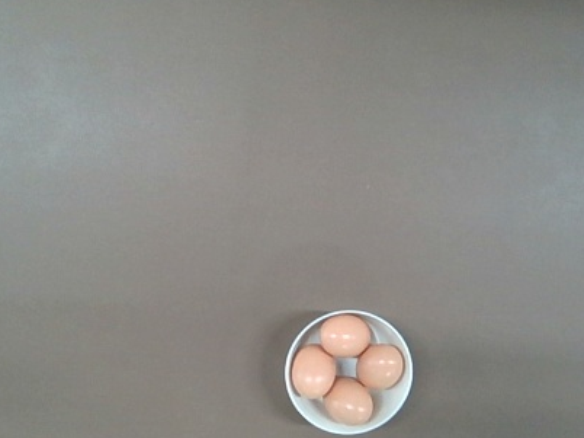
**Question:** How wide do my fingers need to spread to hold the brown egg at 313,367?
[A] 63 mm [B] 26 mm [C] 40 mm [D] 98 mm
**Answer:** [C] 40 mm

